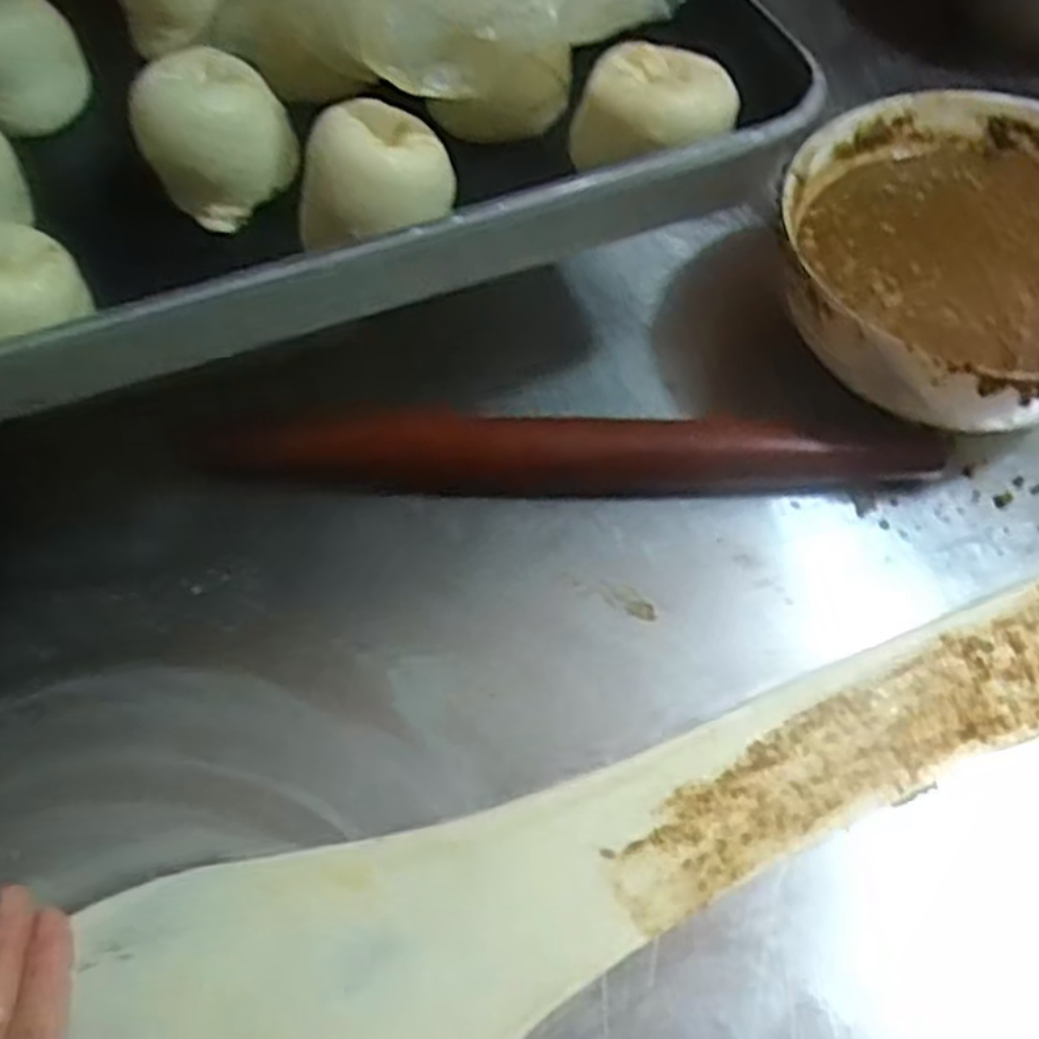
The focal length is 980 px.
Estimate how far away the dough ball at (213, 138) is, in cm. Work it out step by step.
Edges: (156, 59), (265, 203)
Actual span ≈ 7.3 cm
Span in the image = √((265 - 156)² + (203 - 59)²) = 181 px
Distance from the camera = focal length · actual span / span in the image = 980 · 7.3 / 181 = 39.5 cm
